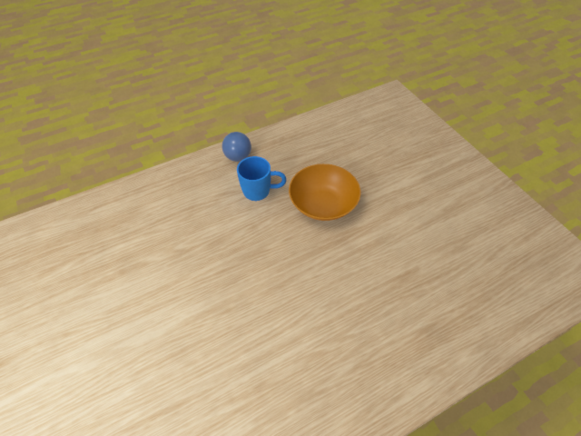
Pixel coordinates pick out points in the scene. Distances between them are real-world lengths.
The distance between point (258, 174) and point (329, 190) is 16.8 centimeters.
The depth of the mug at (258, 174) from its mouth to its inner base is 7.0 centimeters.
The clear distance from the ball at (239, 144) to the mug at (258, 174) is 4.8 centimeters.
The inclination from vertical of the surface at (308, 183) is 44°.
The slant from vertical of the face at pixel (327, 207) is 90°.
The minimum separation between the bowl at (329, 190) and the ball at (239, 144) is 13.7 centimeters.
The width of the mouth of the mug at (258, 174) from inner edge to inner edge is 6.6 centimeters.
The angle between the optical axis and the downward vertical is 36°.
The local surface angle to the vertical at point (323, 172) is 32°.
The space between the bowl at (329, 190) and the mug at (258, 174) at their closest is 1.1 centimeters.
